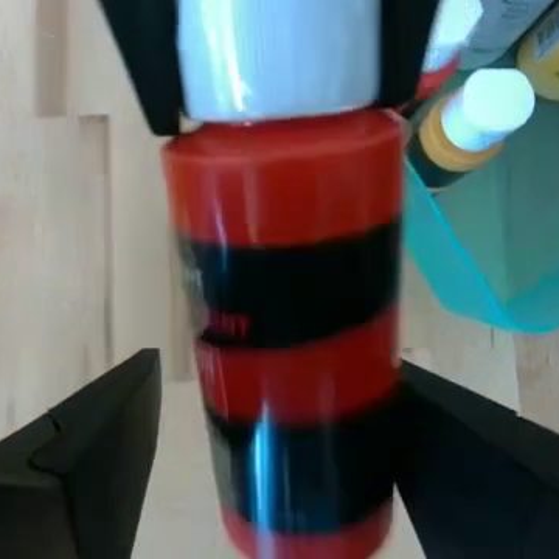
If a scanner bar swept this photo starting at its right side, which would it pass over sooner, the white cap at pixel 280,61 or the small bottle at pixel 486,109?
A: the small bottle
B: the white cap
Answer: A
Advising a photographer using on-camera flash on two matching objects: which risks being overexposed, the white cap at pixel 280,61 or the small bottle at pixel 486,109?
A: the small bottle
B: the white cap
Answer: B
From the camera's viewpoint, would 'go right of the small bottle at pixel 486,109' be a good hint for finding the white cap at pixel 280,61?
A: yes
B: no
Answer: B
If the left half of the photo were blacked out, could you still see the part of the teal tray at pixel 524,253?
A: no
B: yes
Answer: B
Someone sees this photo directly on a screen. Which half, right or left, should they look at to find the part of the teal tray at pixel 524,253?
A: right
B: left
Answer: A
